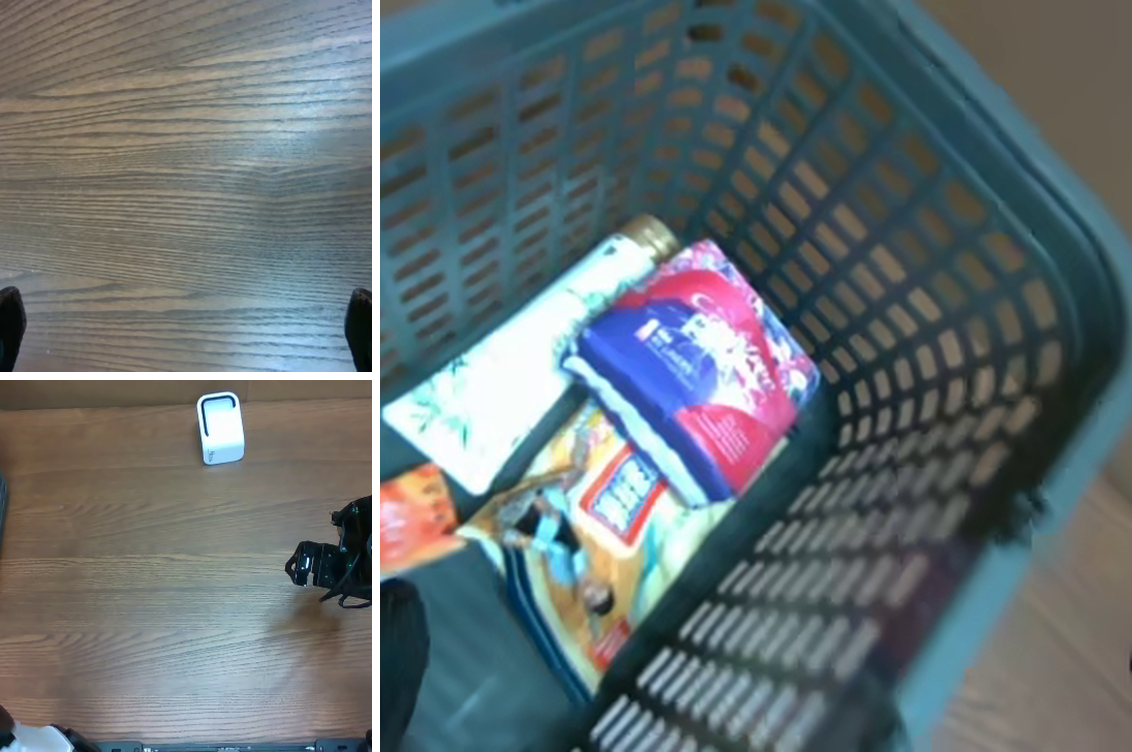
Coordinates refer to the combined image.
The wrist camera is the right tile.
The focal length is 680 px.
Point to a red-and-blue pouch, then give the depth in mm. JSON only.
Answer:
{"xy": [698, 375], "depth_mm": 395}

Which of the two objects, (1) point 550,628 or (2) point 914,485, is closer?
(2) point 914,485

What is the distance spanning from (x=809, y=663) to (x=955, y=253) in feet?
0.72

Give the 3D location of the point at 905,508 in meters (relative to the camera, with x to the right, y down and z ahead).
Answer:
(0.072, 0.064, 0.327)

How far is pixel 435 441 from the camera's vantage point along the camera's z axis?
0.41 m

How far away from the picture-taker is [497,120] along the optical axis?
0.968 ft

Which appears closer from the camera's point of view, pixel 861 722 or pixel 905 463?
pixel 861 722

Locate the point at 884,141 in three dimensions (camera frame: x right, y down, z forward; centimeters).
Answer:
(6.7, -12.2, 35.2)

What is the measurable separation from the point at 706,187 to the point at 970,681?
0.43 meters

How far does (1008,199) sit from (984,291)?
53 millimetres

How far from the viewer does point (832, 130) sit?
1.209ft

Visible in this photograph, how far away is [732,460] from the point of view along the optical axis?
400 mm

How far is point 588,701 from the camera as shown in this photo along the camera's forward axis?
37.9 cm

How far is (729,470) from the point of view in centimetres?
40.0

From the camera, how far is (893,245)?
0.39m

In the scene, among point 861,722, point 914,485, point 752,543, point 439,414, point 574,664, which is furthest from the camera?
point 752,543

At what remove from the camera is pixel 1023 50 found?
1.593 feet

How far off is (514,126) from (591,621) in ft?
0.85
